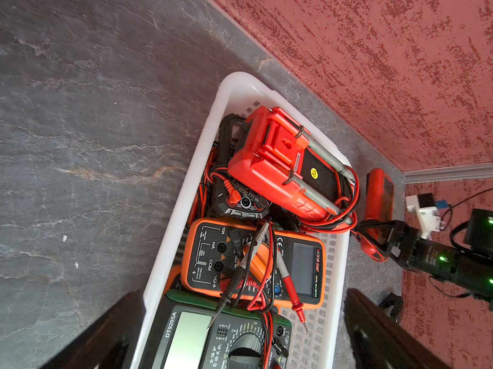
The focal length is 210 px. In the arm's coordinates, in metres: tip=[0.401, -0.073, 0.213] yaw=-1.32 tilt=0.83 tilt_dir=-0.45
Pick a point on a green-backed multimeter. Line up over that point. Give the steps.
Green-backed multimeter: pixel (181, 345)
Spot straight below the gripper: (149, 244)
Error right in the picture ≈ 0.017 m
Error up in the picture ≈ -0.079 m
Picture right, in the arm's axes = (cos(yaw), sin(yaw)) = (cos(-1.32), sin(-1.32)) = (0.248, -0.969)
Picture up, in the arm's axes = (-sin(yaw), cos(yaw)) = (0.969, 0.248)
Move = error right × picture right + error up × picture up = 0.017 × (0.248, -0.969) + (-0.079) × (0.969, 0.248) = (-0.072, -0.036) m
Target = tip + move = (0.401, -0.073) + (-0.072, -0.036) = (0.329, -0.109) m
Distance to move = √((-0.072)² + (-0.036)²) = 0.080 m
Lined up before moving (within 0.02 m)? 0.080 ≥ 0.02, so no
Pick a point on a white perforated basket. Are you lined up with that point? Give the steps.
White perforated basket: pixel (243, 93)
Spot straight below the gripper: (149, 244)
Error right in the picture ≈ 0.072 m
Error up in the picture ≈ 0.163 m
Picture right, in the arm's axes = (cos(yaw), sin(yaw)) = (cos(-1.32), sin(-1.32)) = (0.248, -0.969)
Picture up, in the arm's axes = (-sin(yaw), cos(yaw)) = (0.969, 0.248)
Move = error right × picture right + error up × picture up = 0.072 × (0.248, -0.969) + 0.163 × (0.969, 0.248) = (0.176, -0.029) m
Target = tip + move = (0.401, -0.073) + (0.176, -0.029) = (0.577, -0.102) m
Distance to move = √(0.176² + (-0.029)²) = 0.178 m
Lined up (within 0.02 m)? 0.178 ≥ 0.02, so no
